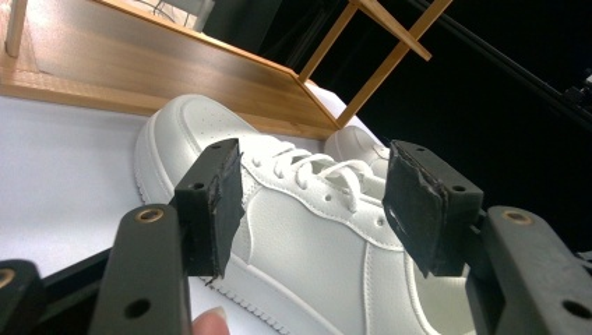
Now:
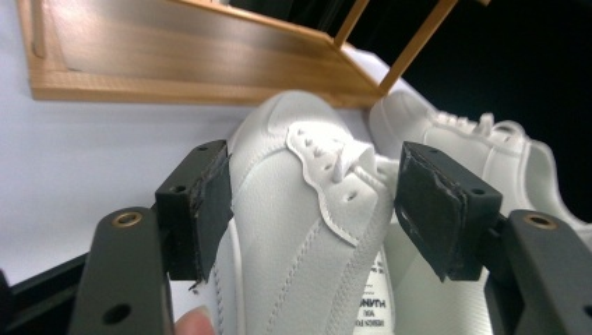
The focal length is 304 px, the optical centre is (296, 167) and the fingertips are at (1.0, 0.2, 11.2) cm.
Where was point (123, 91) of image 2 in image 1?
[93, 97]
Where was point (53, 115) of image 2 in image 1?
[22, 112]
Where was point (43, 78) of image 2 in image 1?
[14, 77]
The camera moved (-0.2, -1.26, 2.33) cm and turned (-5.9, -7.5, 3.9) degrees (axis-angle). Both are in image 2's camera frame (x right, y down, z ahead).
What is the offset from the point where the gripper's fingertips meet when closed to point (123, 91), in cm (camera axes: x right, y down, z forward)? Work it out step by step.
Same point in image 1: (93, 97)
Lens distortion: small
Corrected for the turn = (93, 97) rotated by (5.9, 7.5, -3.9) degrees = (137, 82)
Parallax in x = 137 - 123 = 14 px
Pixels from centre = 137 - 296 = -159 px
Depth = (focal length * move right - pixels from centre * move ahead) / parallax = (304 * (-0.2) - (-159) * 2.33) / 14 = (-60.8 - (-370.47)) / 14 = 309.67 / 14 = 22.1 cm
Right of the camera = (x - centre x) * depth / focal length = (123 - 296) * 22.1 / 304 = -12.6 cm
Down from the camera = (y - centre y) * depth / focal length = (91 - 167) * 22.1 / 304 = -5.5 cm
From the fingertips = (right, down, depth) - fingertips = (-12.6, -5.5, 22.1) - (1.0, 0.2, 11.2) = (-13.6, -5.7, 10.9) cm
Between the fingers? no
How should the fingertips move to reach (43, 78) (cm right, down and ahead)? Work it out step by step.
Same point in image 1: (14, 77)
Lens distortion: small
Corrected for the turn = (14, 77) rotated by (5.9, 7.5, -3.9) degrees = (67, 70)
Parallax in x = 67 - 43 = 24 px
Pixels from centre = 67 - 296 = -229 px
Depth = (focal length * move right - pixels from centre * move ahead) / parallax = (304 * (-0.2) - (-229) * 2.33) / 24 = (-60.8 - (-533.57)) / 24 = 472.77 / 24 = 19.7 cm
Right of the camera = (x - centre x) * depth / focal length = (43 - 296) * 19.7 / 304 = -16.4 cm
Down from the camera = (y - centre y) * depth / focal length = (78 - 167) * 19.7 / 304 = -5.8 cm
From the fingertips = (right, down, depth) - fingertips = (-16.4, -5.8, 19.7) - (1.0, 0.2, 11.2) = (-17.4, -6.0, 8.5) cm
Between the fingers? no
